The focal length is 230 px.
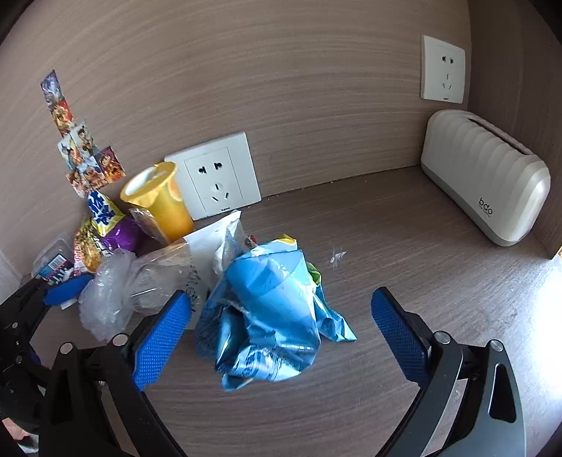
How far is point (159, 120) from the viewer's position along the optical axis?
173 mm

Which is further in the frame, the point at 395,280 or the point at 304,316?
the point at 395,280

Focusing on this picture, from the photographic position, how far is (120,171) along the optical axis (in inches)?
7.64

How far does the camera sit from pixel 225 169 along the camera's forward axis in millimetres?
217

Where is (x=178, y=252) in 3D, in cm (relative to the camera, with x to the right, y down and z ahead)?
(-7.4, 1.7, 15.1)

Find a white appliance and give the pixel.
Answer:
[486, 177]

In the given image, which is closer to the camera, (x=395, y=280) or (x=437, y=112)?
(x=395, y=280)

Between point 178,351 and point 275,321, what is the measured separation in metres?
0.11

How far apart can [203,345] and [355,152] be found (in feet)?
0.80

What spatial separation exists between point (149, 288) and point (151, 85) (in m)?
0.17

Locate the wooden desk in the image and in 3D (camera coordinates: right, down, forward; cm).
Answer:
[410,254], at (11.4, 2.2, 17.5)

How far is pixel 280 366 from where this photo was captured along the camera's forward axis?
0.298 ft

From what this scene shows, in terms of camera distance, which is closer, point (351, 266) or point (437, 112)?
point (351, 266)

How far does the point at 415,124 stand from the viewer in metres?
0.22

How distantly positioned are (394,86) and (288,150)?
145 mm

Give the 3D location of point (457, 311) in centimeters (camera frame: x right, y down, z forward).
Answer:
(13.9, 6.5, 12.7)

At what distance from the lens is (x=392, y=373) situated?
4.38 inches

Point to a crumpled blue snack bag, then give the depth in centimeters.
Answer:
(267, 319), 8.8 centimeters

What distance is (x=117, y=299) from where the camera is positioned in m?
0.14

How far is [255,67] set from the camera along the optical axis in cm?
16.1
